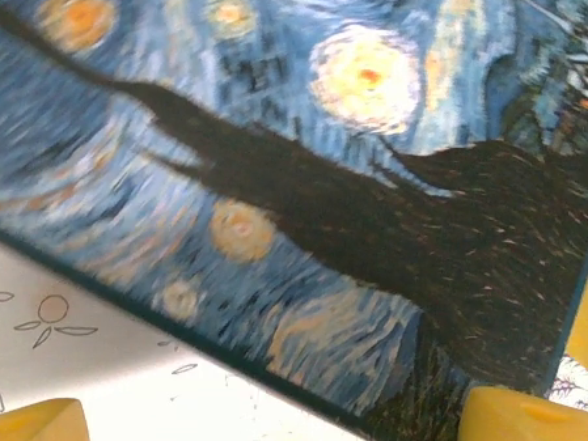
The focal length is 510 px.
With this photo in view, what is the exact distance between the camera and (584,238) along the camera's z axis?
0.369 ft

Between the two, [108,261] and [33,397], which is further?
[33,397]

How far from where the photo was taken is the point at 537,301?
0.349 ft

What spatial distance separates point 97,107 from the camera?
93 millimetres

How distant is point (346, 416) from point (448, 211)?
0.150ft

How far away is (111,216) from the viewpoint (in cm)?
9.0

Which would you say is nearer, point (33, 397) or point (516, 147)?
point (516, 147)

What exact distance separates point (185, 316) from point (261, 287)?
0.048ft

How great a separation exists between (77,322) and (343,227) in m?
0.091

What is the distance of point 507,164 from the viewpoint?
4.40 inches

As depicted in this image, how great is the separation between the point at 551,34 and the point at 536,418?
0.285 ft

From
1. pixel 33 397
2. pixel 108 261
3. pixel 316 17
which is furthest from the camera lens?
pixel 33 397

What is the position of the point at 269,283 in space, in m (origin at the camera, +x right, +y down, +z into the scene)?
(-0.005, 0.012, 0.094)

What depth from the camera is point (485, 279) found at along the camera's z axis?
4.12 inches

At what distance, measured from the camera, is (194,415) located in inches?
5.92

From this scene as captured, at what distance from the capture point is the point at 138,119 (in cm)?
9.5

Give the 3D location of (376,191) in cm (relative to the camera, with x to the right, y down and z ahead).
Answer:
(1.6, -0.6, 10.3)

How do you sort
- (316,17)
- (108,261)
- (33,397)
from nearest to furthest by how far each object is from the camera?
(108,261)
(316,17)
(33,397)

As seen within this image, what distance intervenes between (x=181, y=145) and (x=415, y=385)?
0.063 metres

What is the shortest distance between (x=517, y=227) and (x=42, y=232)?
9.3cm

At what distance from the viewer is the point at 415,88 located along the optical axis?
0.110 m

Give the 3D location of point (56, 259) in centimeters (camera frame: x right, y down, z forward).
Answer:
(-4.1, 0.7, 8.6)

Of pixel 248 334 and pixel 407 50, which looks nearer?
pixel 248 334
